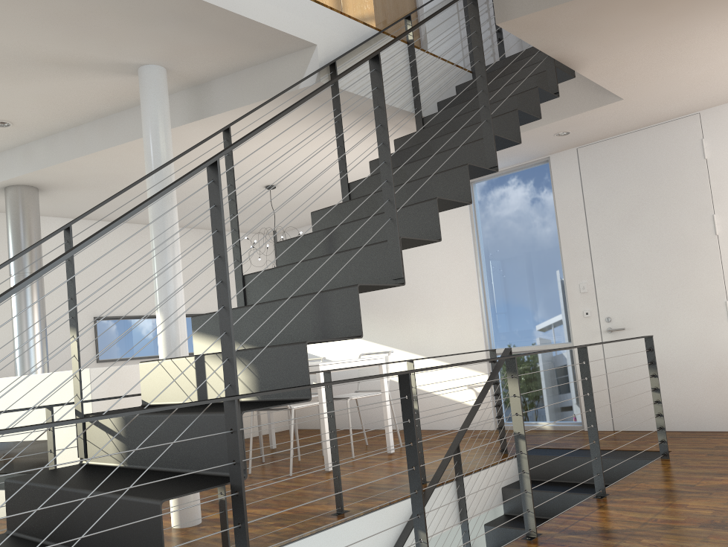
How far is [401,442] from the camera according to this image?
17.0 ft

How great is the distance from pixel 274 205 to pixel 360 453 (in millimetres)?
2404

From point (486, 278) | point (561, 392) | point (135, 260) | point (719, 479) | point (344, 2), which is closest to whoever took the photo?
point (719, 479)

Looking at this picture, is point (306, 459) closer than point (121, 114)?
No

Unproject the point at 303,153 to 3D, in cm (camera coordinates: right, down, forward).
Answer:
(-43, -84, 465)

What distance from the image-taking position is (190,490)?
5.08ft

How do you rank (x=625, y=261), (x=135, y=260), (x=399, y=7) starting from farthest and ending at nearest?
(x=135, y=260) > (x=625, y=261) > (x=399, y=7)

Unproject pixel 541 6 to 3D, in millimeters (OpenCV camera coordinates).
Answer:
(785, -1178, 2958)

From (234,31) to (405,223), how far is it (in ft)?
4.78

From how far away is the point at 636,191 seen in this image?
4884 mm

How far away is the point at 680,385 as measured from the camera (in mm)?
4643

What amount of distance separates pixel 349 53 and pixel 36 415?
109 inches

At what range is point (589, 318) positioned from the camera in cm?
510

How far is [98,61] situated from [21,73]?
428 millimetres

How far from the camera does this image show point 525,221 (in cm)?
555

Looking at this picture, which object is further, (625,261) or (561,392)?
(561,392)

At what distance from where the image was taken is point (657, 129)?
4798 mm

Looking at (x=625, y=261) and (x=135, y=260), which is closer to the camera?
(x=625, y=261)

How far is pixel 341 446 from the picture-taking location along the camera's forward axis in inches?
219

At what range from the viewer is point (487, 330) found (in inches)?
225

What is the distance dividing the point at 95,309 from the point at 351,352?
2.48 meters

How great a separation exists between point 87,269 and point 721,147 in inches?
202

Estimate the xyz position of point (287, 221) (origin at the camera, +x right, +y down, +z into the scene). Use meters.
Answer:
(-0.80, -0.54, 6.87)
